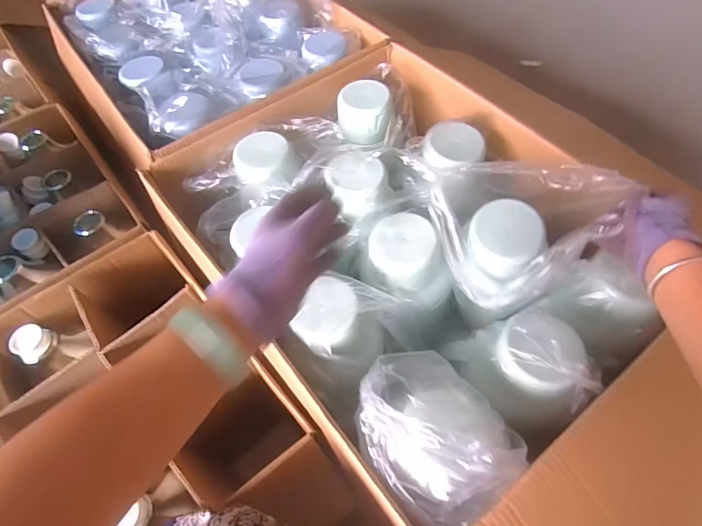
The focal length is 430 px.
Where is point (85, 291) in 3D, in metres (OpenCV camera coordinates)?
(-0.415, 0.044, 0.670)

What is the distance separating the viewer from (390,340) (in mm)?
639

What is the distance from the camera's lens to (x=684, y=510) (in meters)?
0.431

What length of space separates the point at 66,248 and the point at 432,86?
721 mm

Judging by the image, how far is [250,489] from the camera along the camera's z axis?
48.5cm

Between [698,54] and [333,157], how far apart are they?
1.727 m

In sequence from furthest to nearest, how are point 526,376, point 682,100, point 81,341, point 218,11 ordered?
point 682,100 > point 218,11 > point 81,341 > point 526,376

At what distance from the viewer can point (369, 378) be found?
0.483 m

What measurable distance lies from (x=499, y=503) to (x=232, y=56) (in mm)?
864

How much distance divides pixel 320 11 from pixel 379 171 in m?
0.485

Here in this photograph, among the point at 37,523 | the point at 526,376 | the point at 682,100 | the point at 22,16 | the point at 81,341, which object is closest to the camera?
the point at 37,523

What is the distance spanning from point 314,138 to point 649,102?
4.899 feet

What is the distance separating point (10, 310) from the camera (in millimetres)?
624

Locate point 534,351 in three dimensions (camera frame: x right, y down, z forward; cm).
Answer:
(21.6, 10.4, 50.2)

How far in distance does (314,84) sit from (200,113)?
0.209 metres

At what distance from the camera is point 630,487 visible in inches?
16.94

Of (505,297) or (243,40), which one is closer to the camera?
(505,297)

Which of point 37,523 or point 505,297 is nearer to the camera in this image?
point 37,523

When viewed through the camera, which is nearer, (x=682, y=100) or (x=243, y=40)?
(x=243, y=40)

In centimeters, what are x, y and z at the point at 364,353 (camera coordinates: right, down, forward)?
(1.8, 12.4, 58.8)

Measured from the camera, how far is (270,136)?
706 millimetres

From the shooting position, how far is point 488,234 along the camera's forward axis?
58.6 centimetres

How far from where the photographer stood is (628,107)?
5.315 ft
